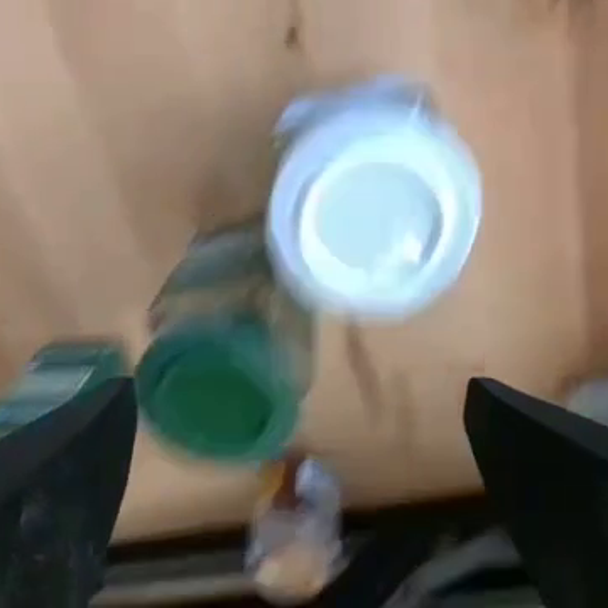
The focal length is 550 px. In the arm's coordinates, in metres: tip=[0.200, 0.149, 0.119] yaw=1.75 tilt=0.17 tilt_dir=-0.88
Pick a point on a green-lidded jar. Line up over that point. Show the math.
Green-lidded jar: pixel (215, 375)
Going straight down, the gripper lands at: (325, 216)
Offset right in the picture ≈ -0.025 m
Offset up in the picture ≈ -0.014 m
Picture right, in the arm's axes = (cos(yaw), sin(yaw)) = (cos(1.75), sin(1.75)) = (-0.178, 0.984)
Picture up, in the arm's axes = (-sin(yaw), cos(yaw)) = (-0.984, -0.178)
Move = offset right · picture right + offset up · picture up = -0.025 · (-0.178, 0.984) + (-0.014) · (-0.984, -0.178) = (0.018, -0.022) m
Target = tip + move = (0.200, 0.149) + (0.018, -0.022) = (0.218, 0.127) m
Length of the move = √(0.018² + (-0.022)²) = 0.028 m
Lined up before the move (within 0.02 m)? 0.028 ≥ 0.02, so no
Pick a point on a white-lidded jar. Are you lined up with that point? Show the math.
White-lidded jar: pixel (372, 200)
Going straight down, the gripper lands at: (325, 216)
Offset right in the picture ≈ 0.011 m
Offset up in the picture ≈ 0.034 m
Picture right, in the arm's axes = (cos(yaw), sin(yaw)) = (cos(1.75), sin(1.75)) = (-0.178, 0.984)
Picture up, in the arm's axes = (-sin(yaw), cos(yaw)) = (-0.984, -0.178)
Move = offset right · picture right + offset up · picture up = 0.011 · (-0.178, 0.984) + 0.034 · (-0.984, -0.178) = (-0.035, 0.005) m
Target = tip + move = (0.200, 0.149) + (-0.035, 0.005) = (0.165, 0.154) m
Length of the move = √((-0.035)² + 0.005²) = 0.035 m
Lined up (within 0.02 m)? 0.035 ≥ 0.02, so no
